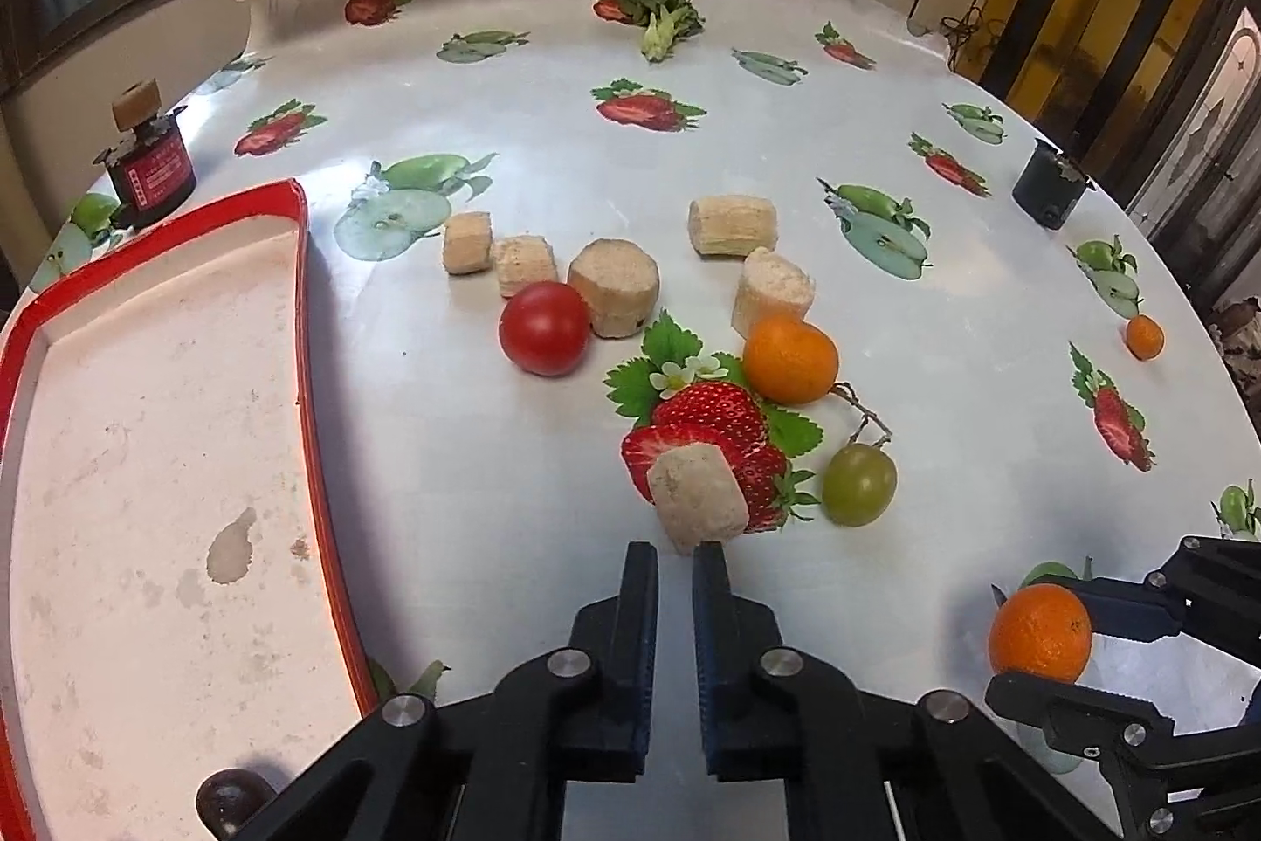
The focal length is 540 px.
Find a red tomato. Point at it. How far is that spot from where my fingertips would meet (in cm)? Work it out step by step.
Where the fingertips would meet: at (670, 560), depth ≈ 13.1 cm
Red tomato: at (546, 326), depth ≈ 17.6 cm
Forward = object depth − fingertip depth = 17.6 − 13.1 = 4.5 cm
Right of the fingertips ≈ -4.2 cm
Down from the fingertips ≈ -6.6 cm
Straight-line distance = √(forward² + right² + down²) = √(4.5² + (-4.2)² + (-6.6)²) = 9.0 cm
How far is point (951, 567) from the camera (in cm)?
17.9
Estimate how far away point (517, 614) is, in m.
0.146
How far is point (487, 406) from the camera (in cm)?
18.1
